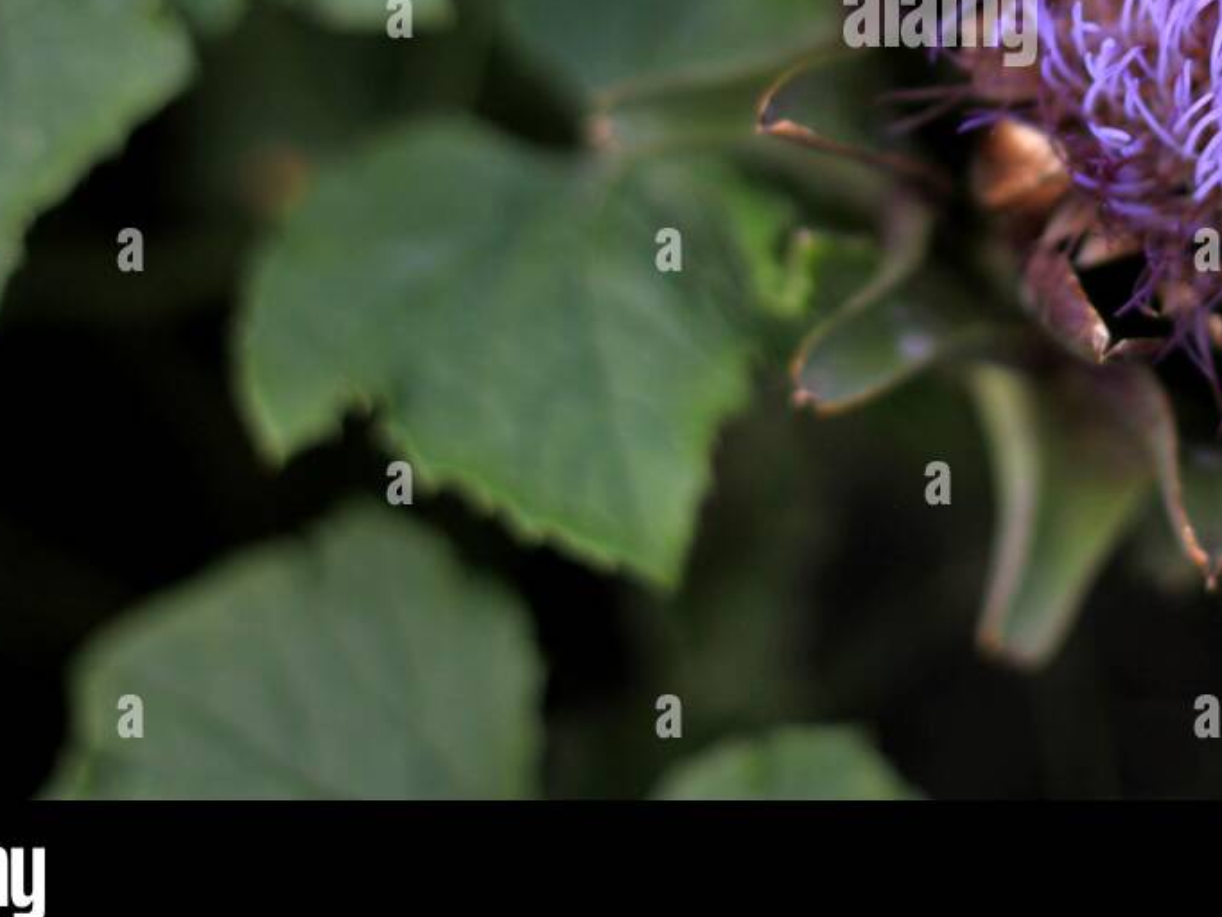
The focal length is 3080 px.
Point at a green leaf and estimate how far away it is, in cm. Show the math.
Location: (512, 332)
Edges: (264, 253), (736, 408)
Span in the image = sqrt((736 - 264)^2 + (408 - 253)^2) = 497 px
Actual span ≈ 6.0 cm
Distance = focal length * actual span / span in the image = 3080 * 6.0 / 497 = 37.2 cm
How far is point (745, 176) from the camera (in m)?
0.38
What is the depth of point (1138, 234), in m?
0.34
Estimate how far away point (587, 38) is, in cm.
40.9
